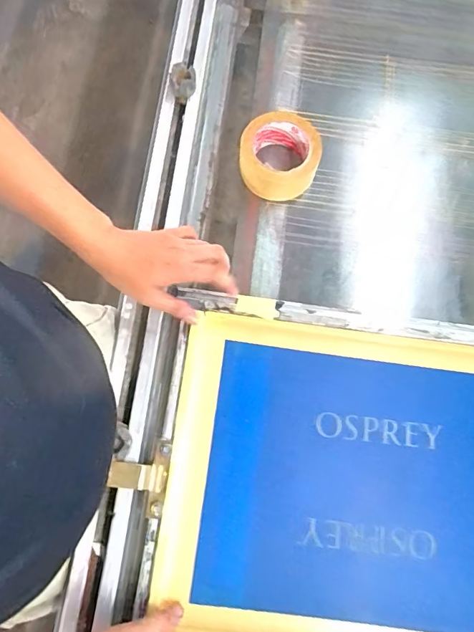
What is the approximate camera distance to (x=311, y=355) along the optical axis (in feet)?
1.838

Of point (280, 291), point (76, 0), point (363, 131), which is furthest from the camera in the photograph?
point (76, 0)

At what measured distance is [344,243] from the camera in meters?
0.611

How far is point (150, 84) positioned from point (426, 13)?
3.708ft

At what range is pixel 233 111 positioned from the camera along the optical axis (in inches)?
56.73

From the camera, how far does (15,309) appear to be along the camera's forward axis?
26.9 centimetres

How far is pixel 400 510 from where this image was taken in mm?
511

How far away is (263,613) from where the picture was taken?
0.483 meters

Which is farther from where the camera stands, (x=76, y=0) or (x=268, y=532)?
(x=76, y=0)

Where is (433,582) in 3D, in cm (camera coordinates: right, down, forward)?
(22.0, 29.8, 49.5)

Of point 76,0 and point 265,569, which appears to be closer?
point 265,569

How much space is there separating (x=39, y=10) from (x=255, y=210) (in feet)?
3.977

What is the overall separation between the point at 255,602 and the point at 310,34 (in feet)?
2.604

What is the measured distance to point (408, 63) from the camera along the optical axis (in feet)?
2.240

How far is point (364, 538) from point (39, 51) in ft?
6.719

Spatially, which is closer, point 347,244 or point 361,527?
point 361,527

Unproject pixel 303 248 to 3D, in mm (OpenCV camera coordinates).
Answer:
(91, -93, 607)

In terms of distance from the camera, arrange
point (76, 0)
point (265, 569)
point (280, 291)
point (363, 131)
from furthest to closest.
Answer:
point (76, 0), point (363, 131), point (280, 291), point (265, 569)

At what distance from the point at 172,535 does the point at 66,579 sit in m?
0.117

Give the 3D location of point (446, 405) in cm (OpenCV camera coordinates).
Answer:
(25.7, 11.0, 54.3)

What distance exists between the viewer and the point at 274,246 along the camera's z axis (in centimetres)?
60.8

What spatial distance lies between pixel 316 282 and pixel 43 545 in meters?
0.423

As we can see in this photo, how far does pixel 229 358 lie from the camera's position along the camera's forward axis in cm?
56.1
